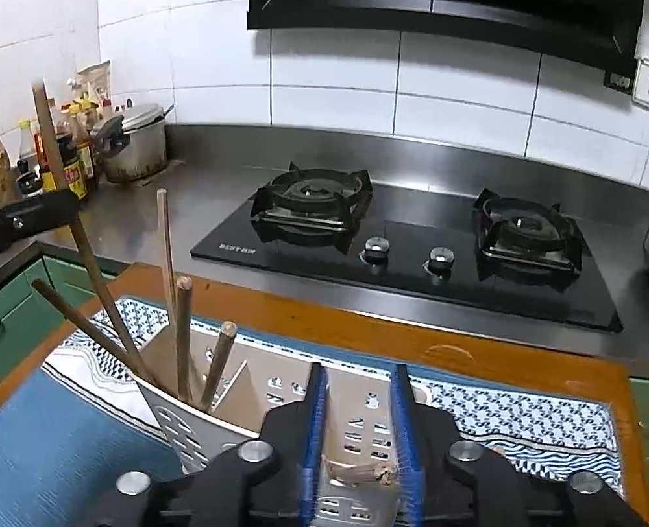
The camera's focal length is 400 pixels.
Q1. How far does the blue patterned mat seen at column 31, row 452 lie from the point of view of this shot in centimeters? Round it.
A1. 31

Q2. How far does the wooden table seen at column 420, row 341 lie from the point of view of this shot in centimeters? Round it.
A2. 48

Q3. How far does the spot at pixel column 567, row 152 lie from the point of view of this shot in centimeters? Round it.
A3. 80

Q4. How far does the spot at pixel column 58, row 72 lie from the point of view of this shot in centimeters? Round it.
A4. 92

